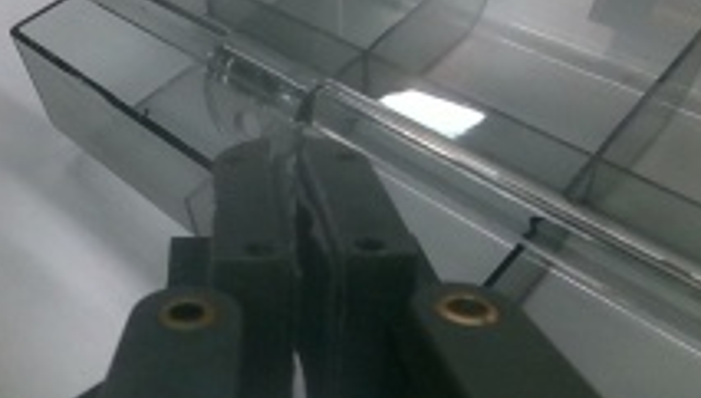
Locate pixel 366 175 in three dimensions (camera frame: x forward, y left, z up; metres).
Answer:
(0.092, -0.002, 0.003)

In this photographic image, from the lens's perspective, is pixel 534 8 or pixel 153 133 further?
pixel 534 8

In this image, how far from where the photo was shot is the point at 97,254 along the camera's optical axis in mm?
171

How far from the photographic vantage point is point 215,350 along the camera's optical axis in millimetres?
63

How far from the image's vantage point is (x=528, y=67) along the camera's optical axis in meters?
0.208

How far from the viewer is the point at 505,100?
0.658ft

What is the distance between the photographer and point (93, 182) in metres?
0.187

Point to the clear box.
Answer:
(580, 74)

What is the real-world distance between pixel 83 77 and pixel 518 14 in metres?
0.127

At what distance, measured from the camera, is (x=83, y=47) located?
175 mm

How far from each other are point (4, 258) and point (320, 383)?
12.3 cm

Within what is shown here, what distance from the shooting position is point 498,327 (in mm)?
70

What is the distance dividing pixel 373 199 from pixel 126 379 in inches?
1.50

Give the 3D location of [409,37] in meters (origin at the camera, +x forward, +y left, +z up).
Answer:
(0.193, -0.015, 0.043)

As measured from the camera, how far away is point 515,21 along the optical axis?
0.215 meters

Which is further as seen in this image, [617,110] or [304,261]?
[617,110]

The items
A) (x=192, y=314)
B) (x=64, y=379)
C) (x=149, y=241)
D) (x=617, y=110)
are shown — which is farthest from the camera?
(x=617, y=110)

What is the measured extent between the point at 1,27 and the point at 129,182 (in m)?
0.110
